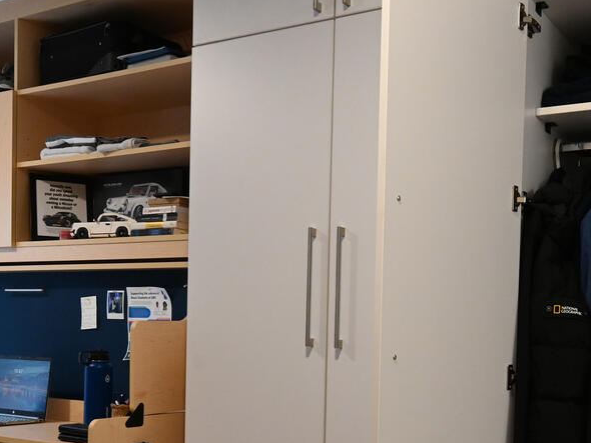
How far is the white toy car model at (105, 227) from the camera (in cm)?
336.1
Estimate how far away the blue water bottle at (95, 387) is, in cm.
292.2
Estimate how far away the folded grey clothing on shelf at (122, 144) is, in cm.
328.5
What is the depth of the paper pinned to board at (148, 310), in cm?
343.2
